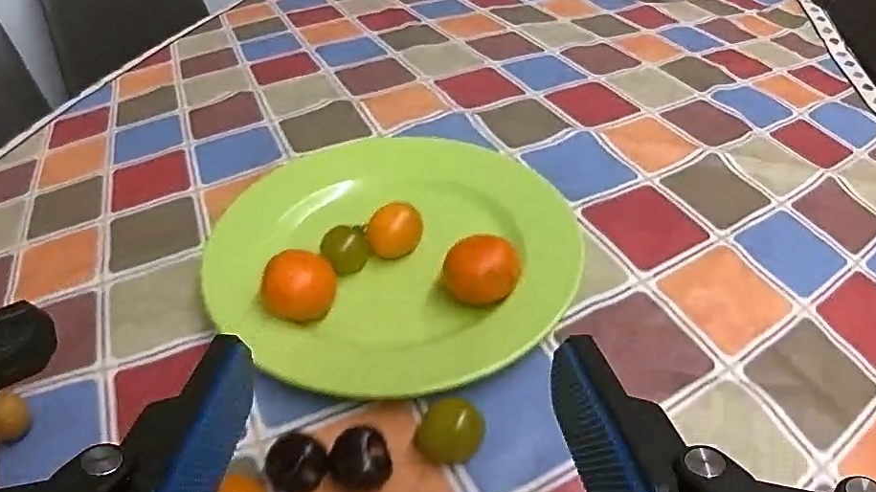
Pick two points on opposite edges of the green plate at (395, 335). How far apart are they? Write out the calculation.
Actual size ~ 21.3 cm
Edge pixels: (201, 273), (582, 263)
Size in pixels = sqrt((582 - 201)**2 + (273 - 263)**2) = 381 px
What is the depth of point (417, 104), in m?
0.52
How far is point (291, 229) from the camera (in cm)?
37.1
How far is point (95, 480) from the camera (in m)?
0.07
